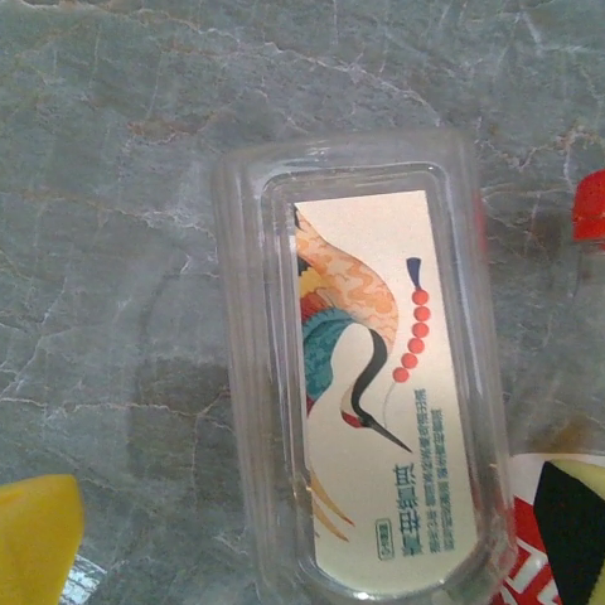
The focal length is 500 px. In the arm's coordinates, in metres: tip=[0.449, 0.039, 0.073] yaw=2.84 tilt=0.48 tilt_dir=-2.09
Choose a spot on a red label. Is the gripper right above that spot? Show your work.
Red label: at (528, 585)
Where the gripper would land: (305, 484)
Gap right in the image ≈ 0.054 m
Gap up in the image ≈ -0.031 m
Image right, in the arm's axes = (cos(yaw), sin(yaw)) = (cos(2.84), sin(2.84)) = (-0.955, 0.297)
Image up, in the arm's axes = (-sin(yaw), cos(yaw)) = (-0.297, -0.955)
Move = gap right × image right + gap up × image up = 0.054 × (-0.955, 0.297) + (-0.031) × (-0.297, -0.955) = (-0.042, 0.046) m
Target = tip + move = (0.449, 0.039) + (-0.042, 0.046) = (0.407, 0.085) m
Length of the move = √((-0.042)² + 0.046²) = 0.062 m
Lined up (within 0.02 m)? 0.062 ≥ 0.02, so no
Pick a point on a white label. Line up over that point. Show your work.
White label: at (386, 454)
Where the gripper would land: (305, 484)
Gap right in the image ≈ 0.016 m
Gap up in the image ≈ 0.006 m
Image right, in the arm's axes = (cos(yaw), sin(yaw)) = (cos(2.84), sin(2.84)) = (-0.955, 0.297)
Image up, in the arm's axes = (-sin(yaw), cos(yaw)) = (-0.297, -0.955)
Move = gap right × image right + gap up × image up = 0.016 × (-0.955, 0.297) + 0.006 × (-0.297, -0.955) = (-0.017, -0.001) m
Target = tip + move = (0.449, 0.039) + (-0.017, -0.001) = (0.432, 0.038) m
Length of the move = √((-0.017)² + (-0.001)²) = 0.017 m
Lined up already (within 0.02 m)? 0.017 < 0.02, so yes
